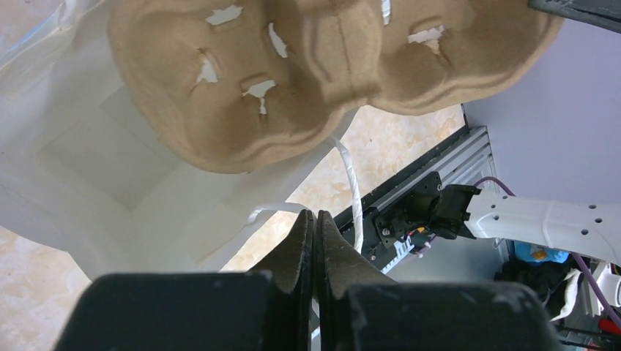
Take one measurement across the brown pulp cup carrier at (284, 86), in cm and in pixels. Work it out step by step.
Actual size ≈ 19.8 cm
Endpoints: (128, 86), (507, 86)
Size in pixels = 507 - 128 = 379 px
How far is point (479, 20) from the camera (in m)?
0.17
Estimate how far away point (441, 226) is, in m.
0.53
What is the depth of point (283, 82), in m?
0.18
